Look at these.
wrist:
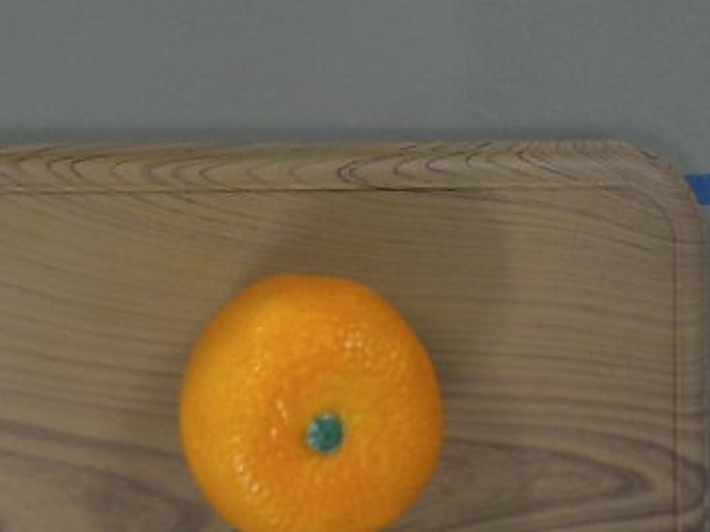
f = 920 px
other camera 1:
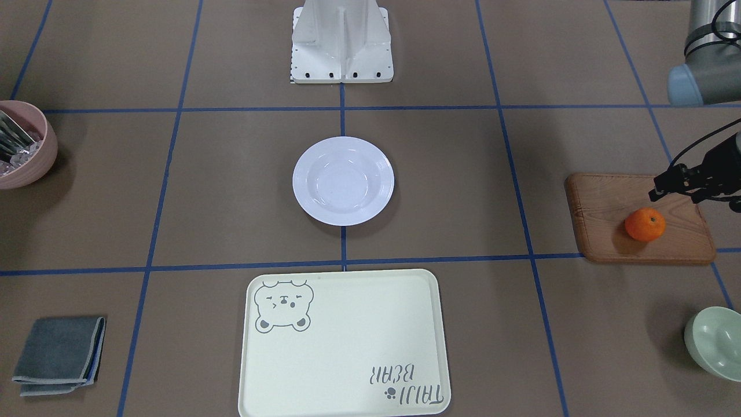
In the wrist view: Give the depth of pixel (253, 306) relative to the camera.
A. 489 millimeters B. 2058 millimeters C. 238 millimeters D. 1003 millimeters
C
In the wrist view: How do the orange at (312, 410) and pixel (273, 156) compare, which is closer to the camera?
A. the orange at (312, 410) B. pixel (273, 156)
A
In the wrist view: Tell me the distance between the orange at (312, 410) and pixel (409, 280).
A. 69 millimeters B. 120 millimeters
A
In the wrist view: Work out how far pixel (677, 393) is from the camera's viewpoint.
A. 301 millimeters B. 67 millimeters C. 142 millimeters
A
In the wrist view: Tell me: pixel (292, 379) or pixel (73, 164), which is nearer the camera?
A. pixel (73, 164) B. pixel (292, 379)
B
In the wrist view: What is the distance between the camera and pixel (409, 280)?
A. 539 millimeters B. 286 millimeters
B
